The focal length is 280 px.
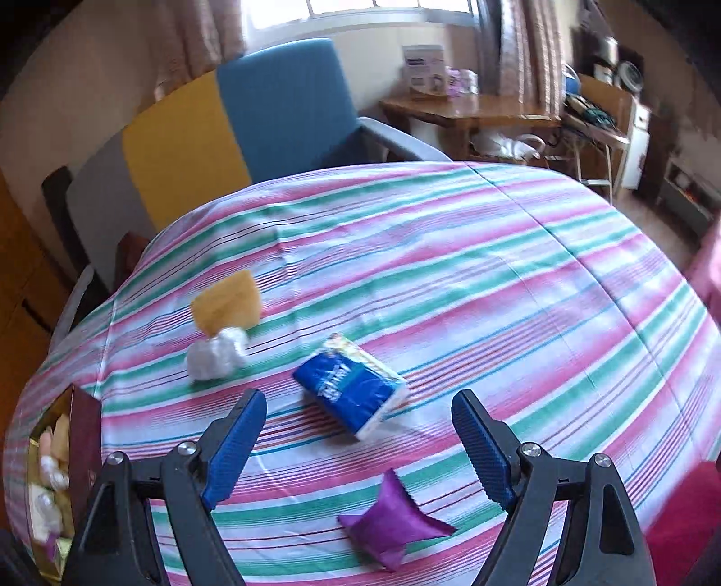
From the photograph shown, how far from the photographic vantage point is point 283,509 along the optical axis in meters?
0.163

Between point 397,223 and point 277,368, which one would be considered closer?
point 277,368

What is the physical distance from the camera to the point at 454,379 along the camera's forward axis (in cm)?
20.5

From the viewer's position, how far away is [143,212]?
2.207ft

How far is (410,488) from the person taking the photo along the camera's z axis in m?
0.161

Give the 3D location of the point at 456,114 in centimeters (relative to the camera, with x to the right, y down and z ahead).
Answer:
(27.9, -57.0, 59.8)

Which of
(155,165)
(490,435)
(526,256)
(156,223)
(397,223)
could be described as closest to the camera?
(490,435)

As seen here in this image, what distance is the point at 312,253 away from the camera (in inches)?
12.97

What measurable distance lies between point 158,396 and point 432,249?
354 millimetres

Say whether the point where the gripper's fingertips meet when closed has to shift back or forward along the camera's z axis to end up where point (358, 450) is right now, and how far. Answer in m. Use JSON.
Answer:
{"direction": "forward", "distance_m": 0.056}

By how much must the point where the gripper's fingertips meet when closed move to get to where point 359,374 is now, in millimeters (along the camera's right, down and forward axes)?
(0, 6, 68)

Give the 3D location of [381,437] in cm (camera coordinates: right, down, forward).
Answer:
(1.7, 8.9, 18.9)

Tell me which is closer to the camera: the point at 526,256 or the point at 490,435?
the point at 490,435

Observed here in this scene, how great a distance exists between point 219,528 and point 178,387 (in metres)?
0.156

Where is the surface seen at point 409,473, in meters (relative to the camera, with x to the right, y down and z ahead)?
(0.036, 0.110, 0.168)

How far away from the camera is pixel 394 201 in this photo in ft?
1.200

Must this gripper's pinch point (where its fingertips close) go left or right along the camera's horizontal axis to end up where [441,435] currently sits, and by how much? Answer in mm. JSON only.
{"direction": "right", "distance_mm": 59}

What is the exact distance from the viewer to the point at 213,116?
1.911 ft

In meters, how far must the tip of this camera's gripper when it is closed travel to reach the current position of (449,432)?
0.096

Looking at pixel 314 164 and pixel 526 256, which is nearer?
pixel 526 256

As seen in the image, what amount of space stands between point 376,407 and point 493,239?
0.239 m

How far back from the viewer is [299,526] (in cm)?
15.3

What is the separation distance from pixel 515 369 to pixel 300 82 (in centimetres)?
89.1

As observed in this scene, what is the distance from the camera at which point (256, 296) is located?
0.857 ft

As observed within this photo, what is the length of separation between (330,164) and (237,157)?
29.3 cm

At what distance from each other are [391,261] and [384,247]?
2.6cm

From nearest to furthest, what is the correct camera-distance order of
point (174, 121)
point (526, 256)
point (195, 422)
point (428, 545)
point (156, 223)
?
1. point (428, 545)
2. point (195, 422)
3. point (526, 256)
4. point (174, 121)
5. point (156, 223)
